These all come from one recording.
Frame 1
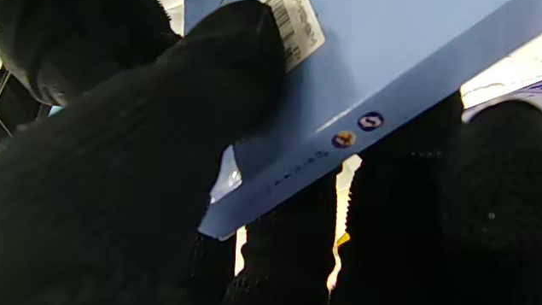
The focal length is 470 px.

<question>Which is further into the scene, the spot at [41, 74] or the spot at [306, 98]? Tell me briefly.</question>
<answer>Looks like the spot at [41, 74].</answer>
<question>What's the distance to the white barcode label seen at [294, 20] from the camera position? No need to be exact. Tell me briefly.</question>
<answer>11 centimeters or so.</answer>
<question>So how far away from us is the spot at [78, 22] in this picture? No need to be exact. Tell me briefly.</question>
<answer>Roughly 16 centimeters.</answer>
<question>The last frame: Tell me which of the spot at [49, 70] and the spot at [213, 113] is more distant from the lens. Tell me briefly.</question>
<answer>It's the spot at [49, 70].</answer>
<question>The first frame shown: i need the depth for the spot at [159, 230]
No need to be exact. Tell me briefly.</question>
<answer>Around 7 centimeters.</answer>
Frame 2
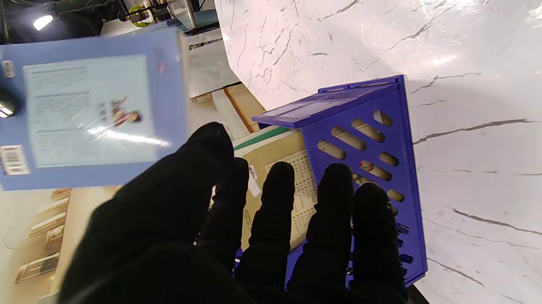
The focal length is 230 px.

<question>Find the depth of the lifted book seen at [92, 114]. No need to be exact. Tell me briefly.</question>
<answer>Approximately 23 centimeters.</answer>
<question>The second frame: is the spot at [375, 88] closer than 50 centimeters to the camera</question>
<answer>yes</answer>
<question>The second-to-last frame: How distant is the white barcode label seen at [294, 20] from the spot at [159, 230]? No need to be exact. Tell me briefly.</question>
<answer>approx 7 centimeters</answer>
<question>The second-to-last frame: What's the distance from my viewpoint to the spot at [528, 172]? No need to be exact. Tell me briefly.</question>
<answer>8 centimeters, roughly.</answer>
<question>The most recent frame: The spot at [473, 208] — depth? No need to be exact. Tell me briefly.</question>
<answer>Roughly 22 centimeters from the viewpoint.</answer>
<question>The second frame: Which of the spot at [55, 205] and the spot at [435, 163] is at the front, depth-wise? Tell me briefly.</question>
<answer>It's the spot at [435, 163].</answer>
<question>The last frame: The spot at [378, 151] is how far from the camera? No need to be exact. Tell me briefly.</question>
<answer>About 25 centimeters from the camera.</answer>
